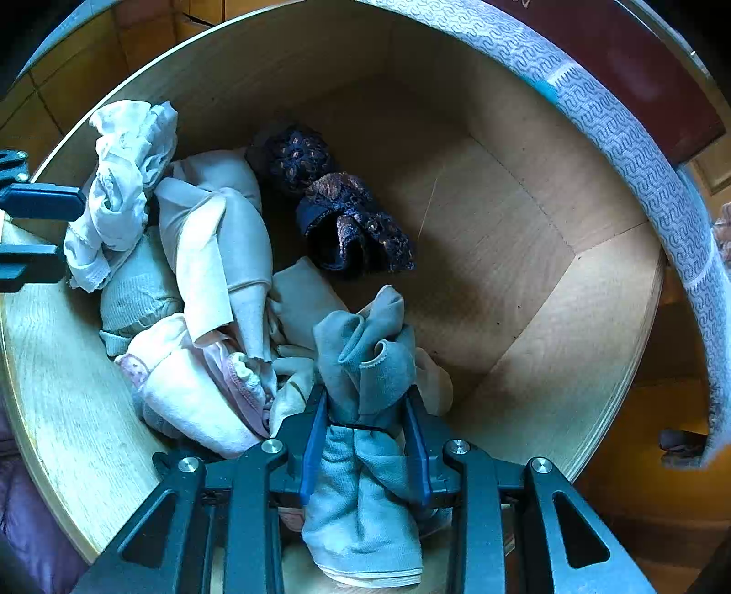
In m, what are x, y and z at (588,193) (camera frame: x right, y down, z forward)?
(0.152, -0.085, 0.133)

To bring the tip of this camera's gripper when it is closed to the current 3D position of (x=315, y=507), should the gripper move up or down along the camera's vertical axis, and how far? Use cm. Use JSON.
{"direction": "down", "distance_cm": 3.3}

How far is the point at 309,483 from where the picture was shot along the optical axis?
68 mm

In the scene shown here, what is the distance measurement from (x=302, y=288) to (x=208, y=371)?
0.07 meters

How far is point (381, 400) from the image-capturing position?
98 mm

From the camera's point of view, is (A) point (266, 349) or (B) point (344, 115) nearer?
(A) point (266, 349)

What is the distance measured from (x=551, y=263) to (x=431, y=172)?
11.5cm

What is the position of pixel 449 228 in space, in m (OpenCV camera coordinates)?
(0.057, -0.061, 0.181)

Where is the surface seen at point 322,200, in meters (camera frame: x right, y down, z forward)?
(-0.024, -0.065, 0.146)

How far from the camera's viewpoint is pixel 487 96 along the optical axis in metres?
0.14

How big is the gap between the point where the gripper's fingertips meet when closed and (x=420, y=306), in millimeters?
70

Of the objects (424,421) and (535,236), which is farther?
(535,236)

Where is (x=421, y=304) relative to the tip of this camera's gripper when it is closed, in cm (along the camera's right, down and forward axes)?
(3.3, -4.5, 4.4)

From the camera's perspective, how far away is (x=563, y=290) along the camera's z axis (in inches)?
6.34

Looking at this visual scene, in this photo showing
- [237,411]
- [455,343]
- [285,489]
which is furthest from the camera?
[455,343]

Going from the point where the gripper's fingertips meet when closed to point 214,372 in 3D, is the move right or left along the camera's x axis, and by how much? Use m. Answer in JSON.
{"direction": "left", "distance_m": 0.074}

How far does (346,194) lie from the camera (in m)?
0.14

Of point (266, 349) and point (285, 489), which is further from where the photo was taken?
point (266, 349)

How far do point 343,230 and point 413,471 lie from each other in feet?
0.38

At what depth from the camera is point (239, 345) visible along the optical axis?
0.12 metres

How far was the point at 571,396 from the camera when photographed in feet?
0.32

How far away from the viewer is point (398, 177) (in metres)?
0.18

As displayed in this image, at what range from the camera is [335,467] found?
0.09 m

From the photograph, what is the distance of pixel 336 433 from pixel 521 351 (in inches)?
4.90

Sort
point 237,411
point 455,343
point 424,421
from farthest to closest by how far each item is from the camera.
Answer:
point 455,343 → point 237,411 → point 424,421

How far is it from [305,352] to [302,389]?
2.8cm
